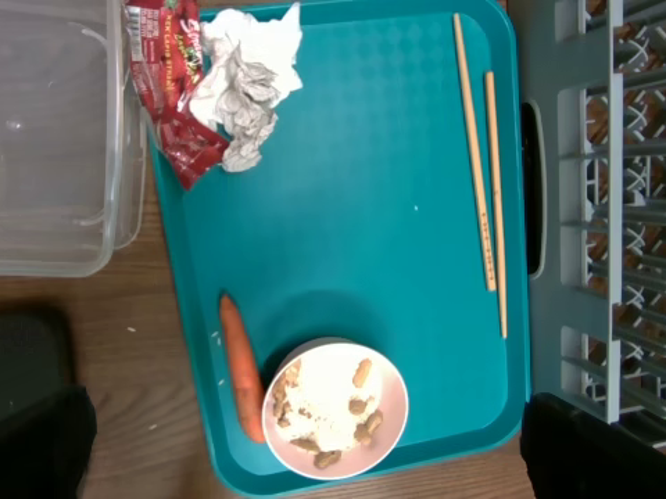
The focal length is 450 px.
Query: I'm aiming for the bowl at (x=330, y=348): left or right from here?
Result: right
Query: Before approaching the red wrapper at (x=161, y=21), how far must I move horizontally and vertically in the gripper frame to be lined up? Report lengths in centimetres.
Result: 10 left, then 8 up
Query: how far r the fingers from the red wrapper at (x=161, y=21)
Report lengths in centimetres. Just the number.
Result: 30
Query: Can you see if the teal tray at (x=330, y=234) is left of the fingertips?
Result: no
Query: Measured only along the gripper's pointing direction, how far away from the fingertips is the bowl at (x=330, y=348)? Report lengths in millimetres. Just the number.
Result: 241
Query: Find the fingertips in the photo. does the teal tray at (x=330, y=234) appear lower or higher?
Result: higher
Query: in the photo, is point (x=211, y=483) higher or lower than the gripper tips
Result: lower
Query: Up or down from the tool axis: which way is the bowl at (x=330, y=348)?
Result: down
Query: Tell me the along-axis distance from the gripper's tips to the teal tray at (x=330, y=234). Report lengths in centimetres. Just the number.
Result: 28
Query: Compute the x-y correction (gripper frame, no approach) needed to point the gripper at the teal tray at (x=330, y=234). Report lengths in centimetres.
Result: 2 right, then 9 down
